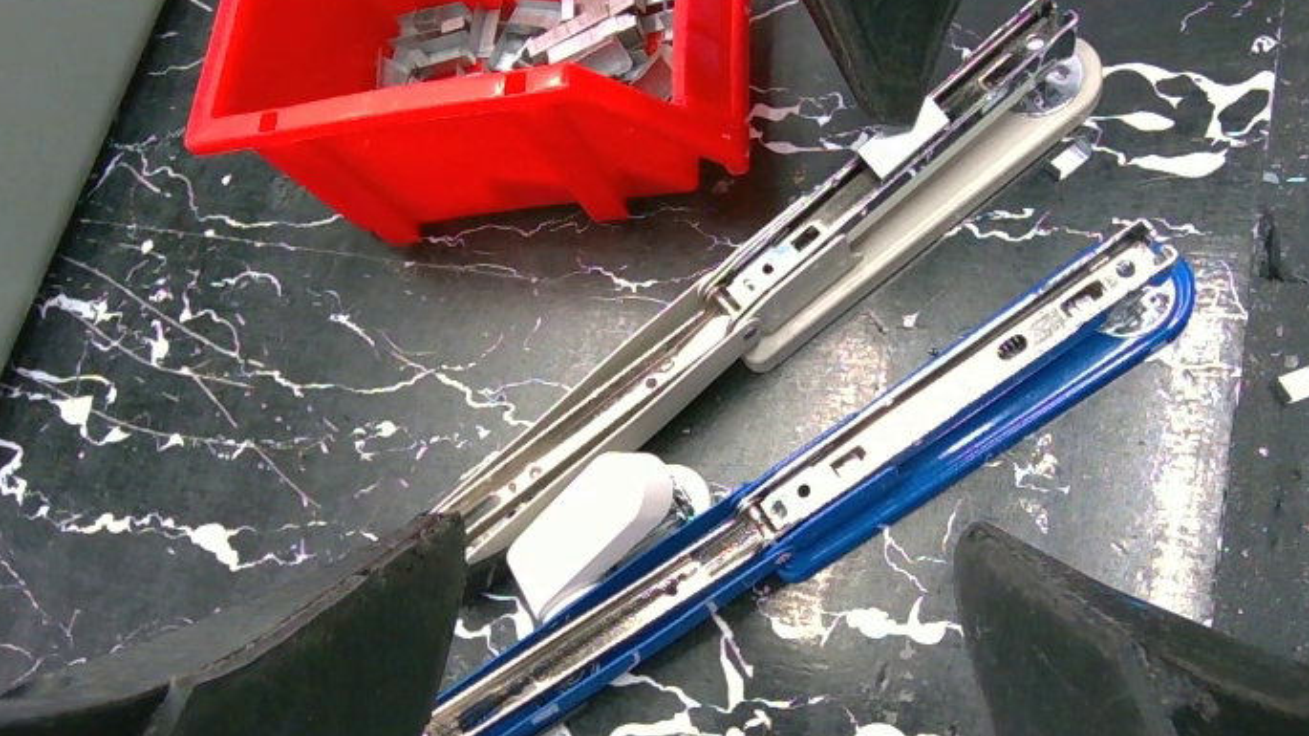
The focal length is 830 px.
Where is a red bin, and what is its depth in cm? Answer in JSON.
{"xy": [438, 151], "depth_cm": 27.3}
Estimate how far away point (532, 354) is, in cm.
30.6
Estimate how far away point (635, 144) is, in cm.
26.9
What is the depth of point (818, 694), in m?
0.248
